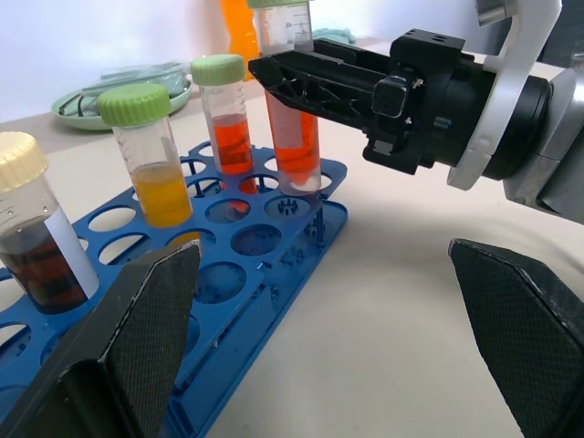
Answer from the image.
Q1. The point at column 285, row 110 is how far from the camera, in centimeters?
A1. around 20.7 cm

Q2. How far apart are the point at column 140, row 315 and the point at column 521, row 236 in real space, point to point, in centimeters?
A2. around 25.9 cm

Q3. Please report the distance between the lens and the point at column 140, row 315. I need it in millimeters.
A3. around 66 mm

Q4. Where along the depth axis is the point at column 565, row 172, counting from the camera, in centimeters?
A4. around 14.8 cm

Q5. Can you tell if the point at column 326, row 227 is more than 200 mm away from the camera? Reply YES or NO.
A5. YES

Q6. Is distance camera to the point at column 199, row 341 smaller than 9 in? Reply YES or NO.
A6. YES

